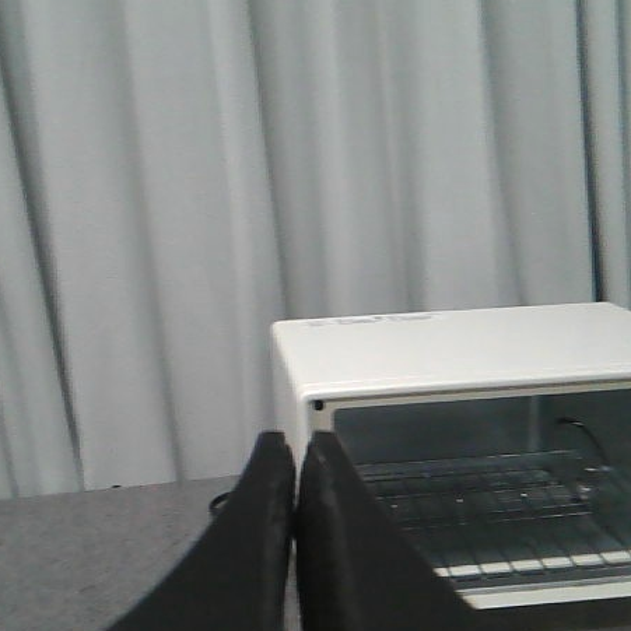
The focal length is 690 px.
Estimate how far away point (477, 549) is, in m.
0.57
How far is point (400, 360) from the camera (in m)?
0.55
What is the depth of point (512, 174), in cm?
80.6
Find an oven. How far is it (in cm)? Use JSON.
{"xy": [550, 449], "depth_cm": 70.2}
